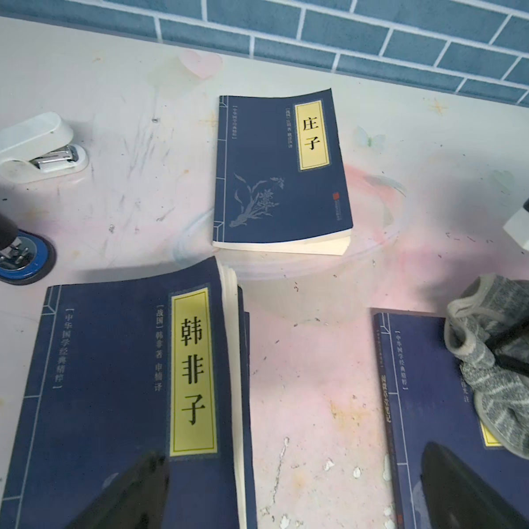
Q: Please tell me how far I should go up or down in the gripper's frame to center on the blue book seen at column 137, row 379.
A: 4.0cm down.
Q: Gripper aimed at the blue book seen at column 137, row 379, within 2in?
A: No.
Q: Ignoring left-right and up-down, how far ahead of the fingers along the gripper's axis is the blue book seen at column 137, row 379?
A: 7.1cm.
